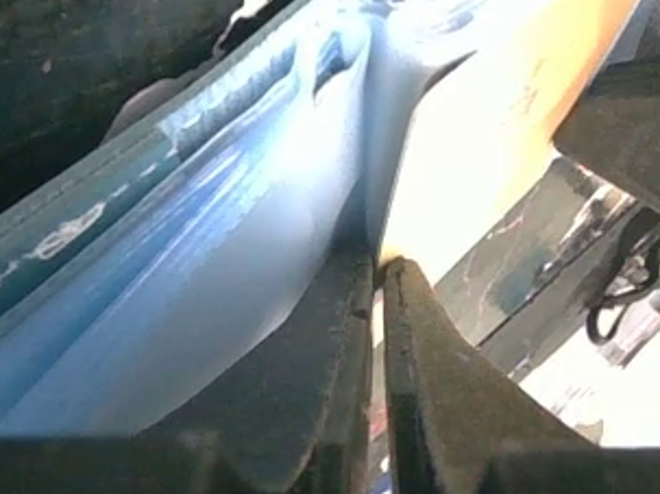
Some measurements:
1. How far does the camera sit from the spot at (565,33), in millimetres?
From the lens, the spot at (565,33) is about 130 millimeters away.
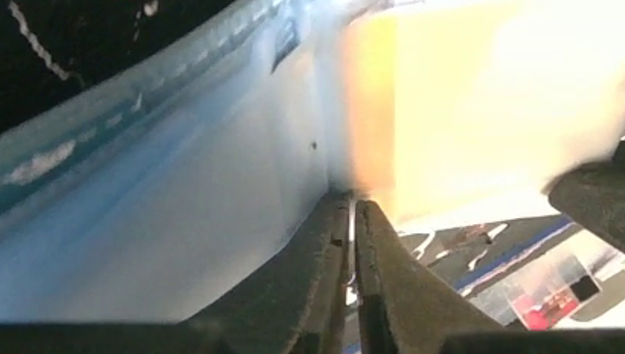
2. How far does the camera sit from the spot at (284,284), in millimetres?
From the lens, the spot at (284,284) is about 94 millimeters away.
